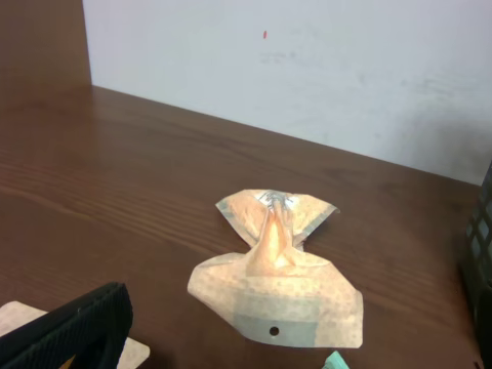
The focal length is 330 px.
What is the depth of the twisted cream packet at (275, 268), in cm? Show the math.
Real size: about 12.0 cm
Endpoints: (194, 268), (335, 268)
Size in pixels = 335 - 194 = 141 px
Distance = focal length * real size / size in pixels = 330 * 12.0 / 141 = 28.1 cm
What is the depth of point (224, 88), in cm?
61.5
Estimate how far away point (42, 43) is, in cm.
54.8
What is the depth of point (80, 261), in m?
0.300
